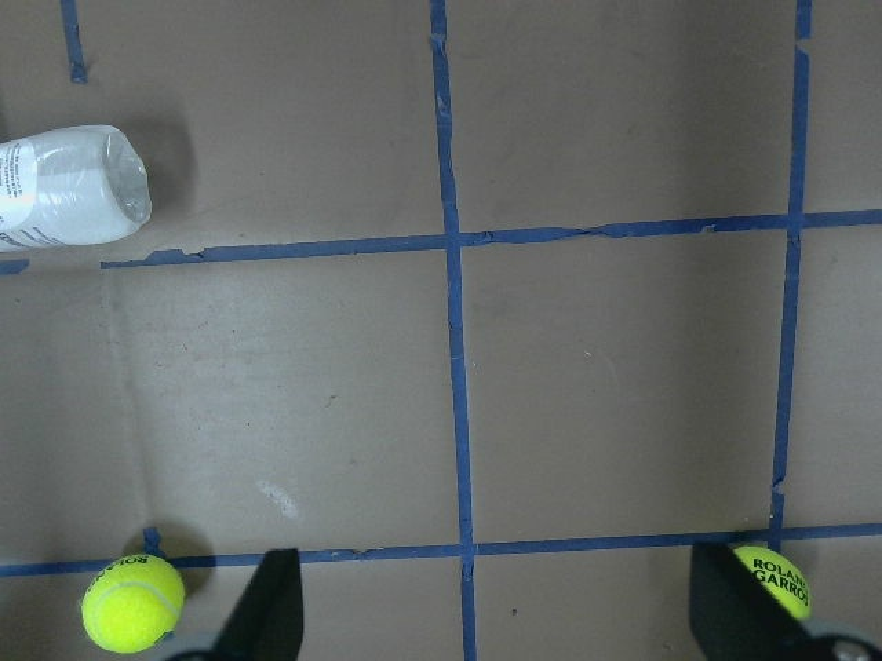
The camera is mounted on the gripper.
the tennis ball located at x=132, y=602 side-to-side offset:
23.0 centimeters left
